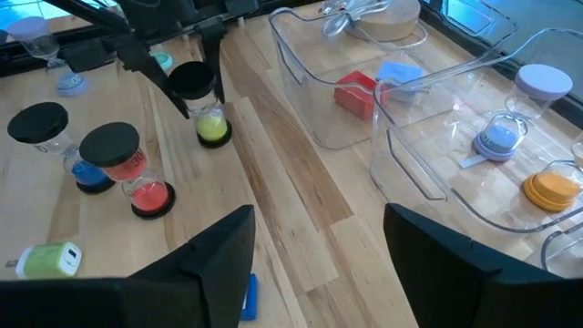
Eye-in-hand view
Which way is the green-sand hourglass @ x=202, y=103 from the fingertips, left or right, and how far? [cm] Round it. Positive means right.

-11

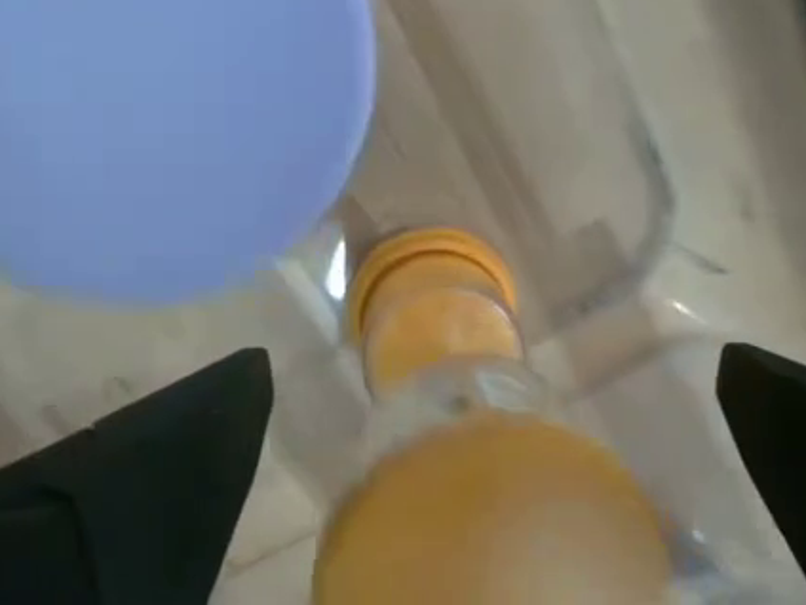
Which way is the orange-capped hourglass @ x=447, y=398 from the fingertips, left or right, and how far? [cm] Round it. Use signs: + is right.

-1

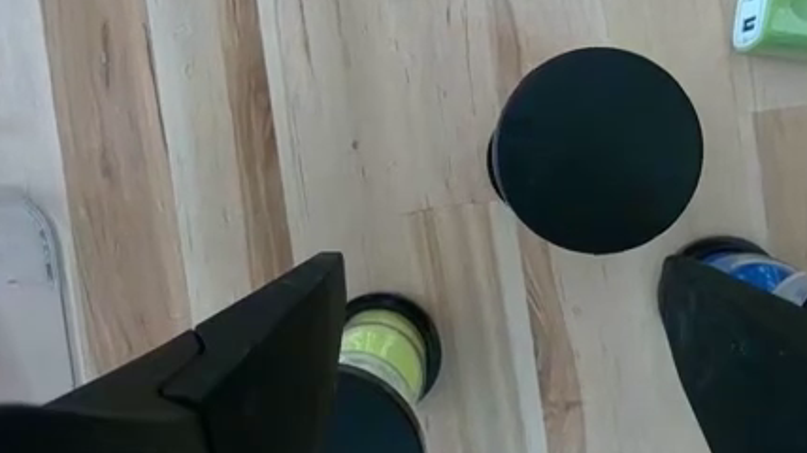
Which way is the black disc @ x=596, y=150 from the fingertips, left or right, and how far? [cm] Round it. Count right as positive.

2

